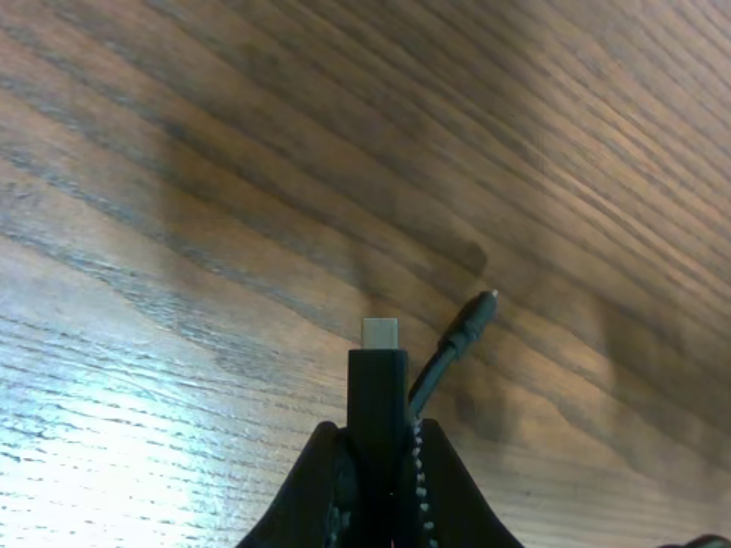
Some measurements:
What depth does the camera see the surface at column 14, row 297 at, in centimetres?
Roughly 11.6 cm.
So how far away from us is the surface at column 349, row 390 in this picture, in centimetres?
Roughly 8.6 cm.
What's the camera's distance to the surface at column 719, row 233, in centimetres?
Roughly 19.1 cm.
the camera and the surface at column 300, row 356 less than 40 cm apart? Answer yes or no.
Yes.
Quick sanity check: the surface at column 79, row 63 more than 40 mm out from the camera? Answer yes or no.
Yes.
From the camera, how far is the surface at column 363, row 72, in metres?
Roughly 0.131 m.
